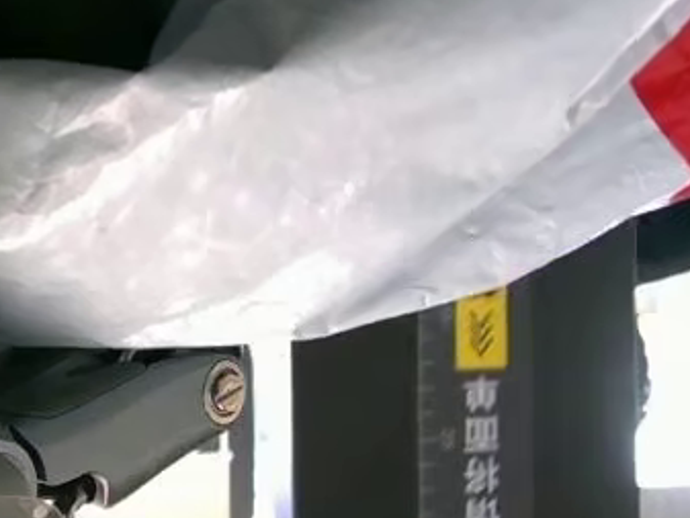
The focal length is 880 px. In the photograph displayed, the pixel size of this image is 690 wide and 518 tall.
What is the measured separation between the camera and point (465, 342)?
36.1cm

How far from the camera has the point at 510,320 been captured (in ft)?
1.202

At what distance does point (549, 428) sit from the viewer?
1.227 feet

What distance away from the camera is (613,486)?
38.4 centimetres

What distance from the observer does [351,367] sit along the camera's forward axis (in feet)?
1.144

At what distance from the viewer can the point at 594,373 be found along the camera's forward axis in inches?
14.89

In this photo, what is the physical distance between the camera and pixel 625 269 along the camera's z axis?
14.98 inches

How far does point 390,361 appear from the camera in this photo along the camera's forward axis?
35.3 cm

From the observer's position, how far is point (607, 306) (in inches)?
14.89
